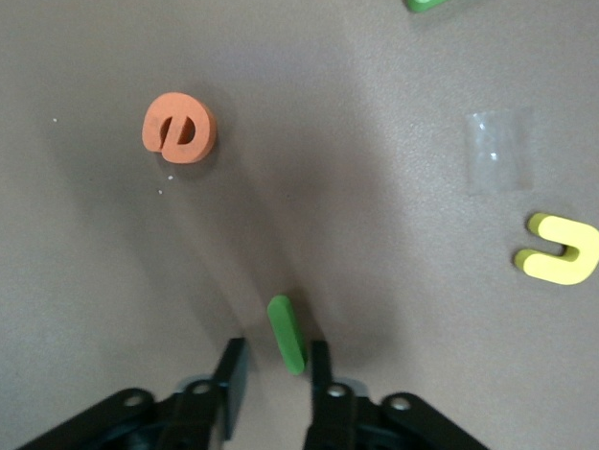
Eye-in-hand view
spatial distance the surface at (32, 262) to the surface at (161, 116): 0.088 m
camera-nearest of the surface at (32, 262) and the surface at (424, 136): the surface at (424, 136)
the surface at (161, 116) z-depth: 0.138 m
the surface at (270, 267) distance to camera: 0.151 m
